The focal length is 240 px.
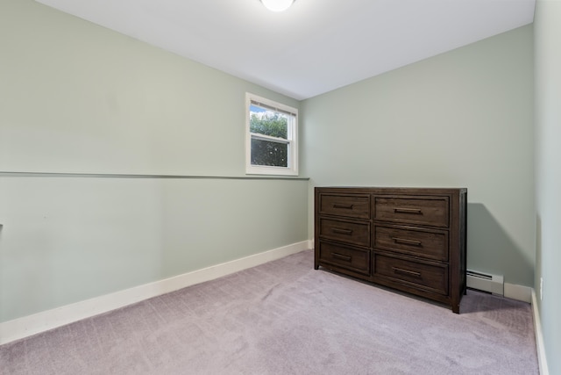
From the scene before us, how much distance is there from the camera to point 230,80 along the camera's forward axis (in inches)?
109

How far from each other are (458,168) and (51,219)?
134 inches

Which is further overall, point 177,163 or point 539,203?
point 177,163

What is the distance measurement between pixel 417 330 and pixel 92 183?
2.59 metres

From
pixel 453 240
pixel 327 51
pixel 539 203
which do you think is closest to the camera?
pixel 539 203

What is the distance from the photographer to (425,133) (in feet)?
8.15

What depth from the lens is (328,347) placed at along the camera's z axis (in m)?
1.47

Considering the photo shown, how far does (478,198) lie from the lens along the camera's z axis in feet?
7.20

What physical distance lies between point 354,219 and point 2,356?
8.77 feet

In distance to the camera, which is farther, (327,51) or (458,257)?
(327,51)

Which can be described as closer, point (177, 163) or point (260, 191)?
point (177, 163)

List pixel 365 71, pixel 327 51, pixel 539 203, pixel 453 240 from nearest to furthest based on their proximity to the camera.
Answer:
pixel 539 203, pixel 453 240, pixel 327 51, pixel 365 71

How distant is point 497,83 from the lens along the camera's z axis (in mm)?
2076

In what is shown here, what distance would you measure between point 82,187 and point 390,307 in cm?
257

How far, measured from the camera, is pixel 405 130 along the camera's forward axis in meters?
2.63

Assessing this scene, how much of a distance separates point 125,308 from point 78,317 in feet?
0.97

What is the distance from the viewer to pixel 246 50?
229 centimetres

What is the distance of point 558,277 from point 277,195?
260 cm

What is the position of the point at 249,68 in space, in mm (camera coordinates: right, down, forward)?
(-344, -1308, 2660)

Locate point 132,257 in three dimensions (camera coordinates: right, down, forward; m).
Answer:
(-1.26, 0.60, 2.06)

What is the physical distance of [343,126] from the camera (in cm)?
318

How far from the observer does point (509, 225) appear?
2057 mm

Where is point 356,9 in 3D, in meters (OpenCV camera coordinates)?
(0.55, -1.30, 1.75)
